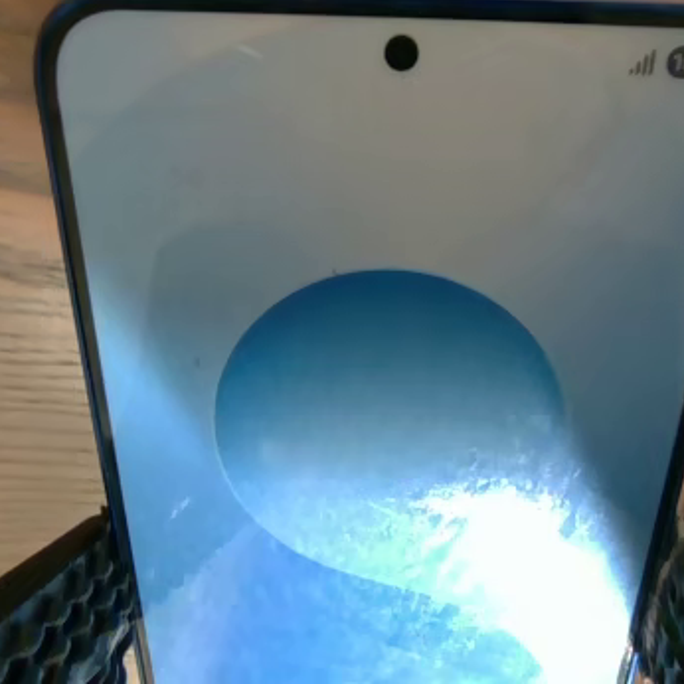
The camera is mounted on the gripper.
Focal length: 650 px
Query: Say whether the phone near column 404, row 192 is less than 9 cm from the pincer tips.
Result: yes
